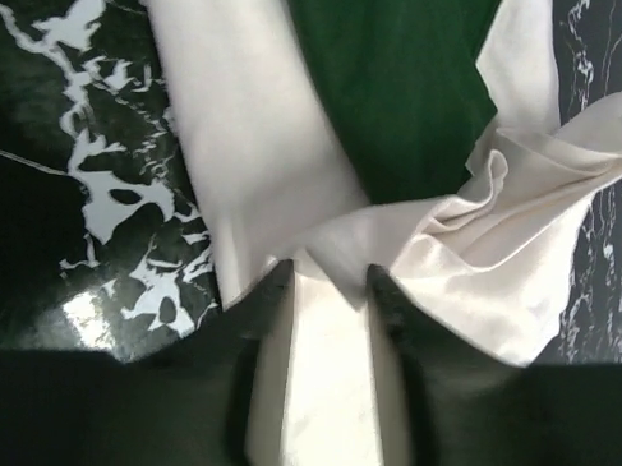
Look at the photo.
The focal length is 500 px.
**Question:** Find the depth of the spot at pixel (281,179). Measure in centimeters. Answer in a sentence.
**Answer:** Judging by eye, the spot at pixel (281,179) is 19.0 centimeters from the camera.

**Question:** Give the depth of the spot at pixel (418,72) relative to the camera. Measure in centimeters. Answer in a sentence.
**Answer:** The depth of the spot at pixel (418,72) is 20.6 centimeters.

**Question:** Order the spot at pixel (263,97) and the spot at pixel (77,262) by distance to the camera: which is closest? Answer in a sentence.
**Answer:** Checking the spot at pixel (263,97) against the spot at pixel (77,262), the one with less depth is the spot at pixel (77,262).

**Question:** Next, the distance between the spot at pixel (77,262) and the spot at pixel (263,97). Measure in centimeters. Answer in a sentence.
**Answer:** The direct distance between the spot at pixel (77,262) and the spot at pixel (263,97) works out to 8.2 centimeters.

